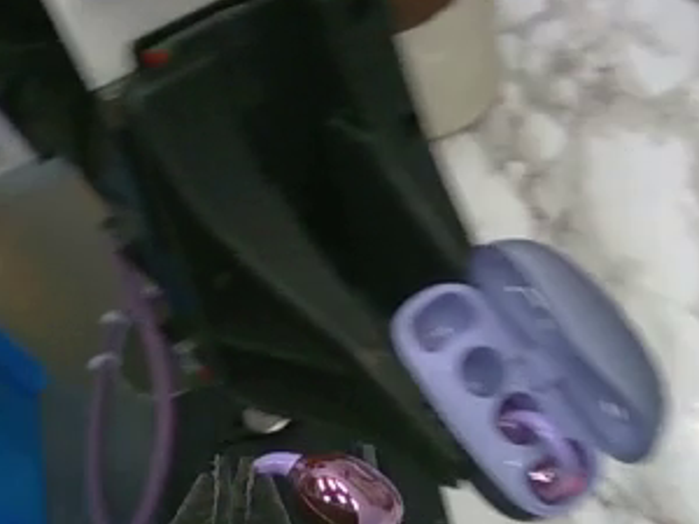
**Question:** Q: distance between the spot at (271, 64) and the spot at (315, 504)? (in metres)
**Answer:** 0.133 metres

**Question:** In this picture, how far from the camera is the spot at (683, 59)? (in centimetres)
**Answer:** 56.0 centimetres

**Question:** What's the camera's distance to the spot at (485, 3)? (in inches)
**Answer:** 22.0 inches

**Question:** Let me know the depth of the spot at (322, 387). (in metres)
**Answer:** 0.240 metres

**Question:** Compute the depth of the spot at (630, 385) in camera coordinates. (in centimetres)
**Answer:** 20.3 centimetres

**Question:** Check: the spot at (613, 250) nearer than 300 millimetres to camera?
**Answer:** No

